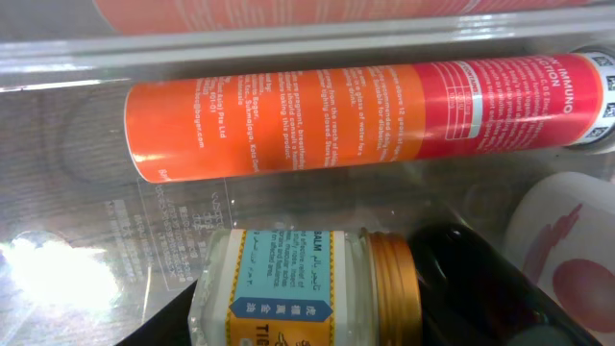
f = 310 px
Query: Depth of the point at (474, 52) from the viewer? Use inches. Answer in JSON.
Result: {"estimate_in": 4.2}
Query: Where along the depth axis is the point at (270, 310), counting from the camera? Use inches. Answer in JSON.
Result: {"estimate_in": 2.4}
Query: Give the depth of the point at (484, 23) relative to the camera. Use inches. Answer in JSON.
Result: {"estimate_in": 4.1}
Query: Depth of the point at (383, 34) from the viewer? Use inches. Answer in JSON.
Result: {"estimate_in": 4.0}
Query: How far off is the point at (168, 234) from whoever took this picture? Use inches. Answer in JSON.
Result: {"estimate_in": 4.6}
